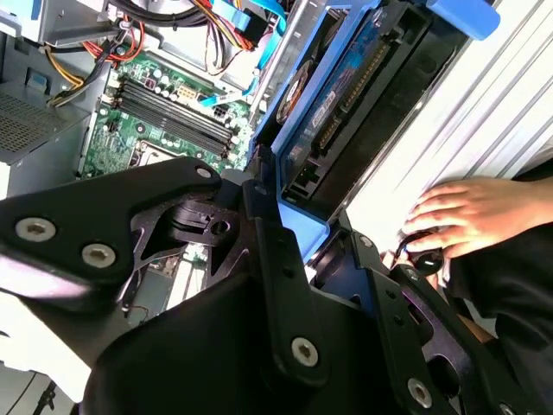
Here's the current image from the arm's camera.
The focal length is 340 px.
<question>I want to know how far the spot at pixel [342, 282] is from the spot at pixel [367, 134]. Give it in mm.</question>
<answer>54 mm</answer>
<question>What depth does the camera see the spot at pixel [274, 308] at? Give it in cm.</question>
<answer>7 cm</answer>
